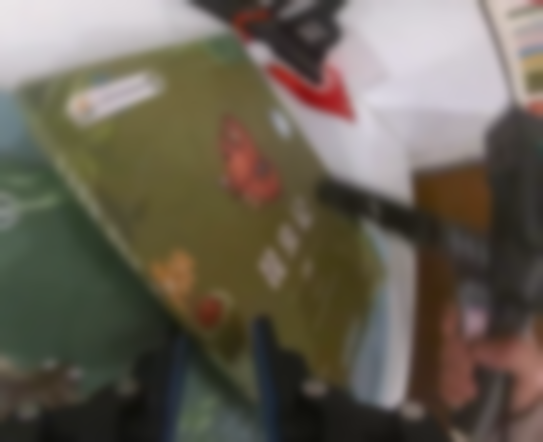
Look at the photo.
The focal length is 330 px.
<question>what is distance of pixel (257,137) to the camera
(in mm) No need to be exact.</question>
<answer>171 mm</answer>
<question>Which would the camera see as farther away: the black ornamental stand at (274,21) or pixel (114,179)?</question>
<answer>the black ornamental stand at (274,21)</answer>
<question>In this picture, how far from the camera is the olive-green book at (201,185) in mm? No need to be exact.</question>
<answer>130 mm</answer>
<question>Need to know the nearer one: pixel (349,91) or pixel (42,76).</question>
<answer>pixel (42,76)</answer>
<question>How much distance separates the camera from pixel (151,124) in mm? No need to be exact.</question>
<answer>119 mm</answer>
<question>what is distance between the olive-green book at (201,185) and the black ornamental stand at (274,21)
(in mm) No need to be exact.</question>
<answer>178 mm</answer>
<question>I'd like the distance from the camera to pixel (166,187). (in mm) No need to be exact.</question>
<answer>116 mm</answer>
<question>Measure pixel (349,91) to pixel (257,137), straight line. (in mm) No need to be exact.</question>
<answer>203 mm</answer>
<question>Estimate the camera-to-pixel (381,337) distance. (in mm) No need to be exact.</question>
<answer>269 mm</answer>
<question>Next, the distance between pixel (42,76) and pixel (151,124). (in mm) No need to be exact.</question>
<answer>65 mm</answer>
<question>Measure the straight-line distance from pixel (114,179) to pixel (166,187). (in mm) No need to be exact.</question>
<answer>21 mm</answer>
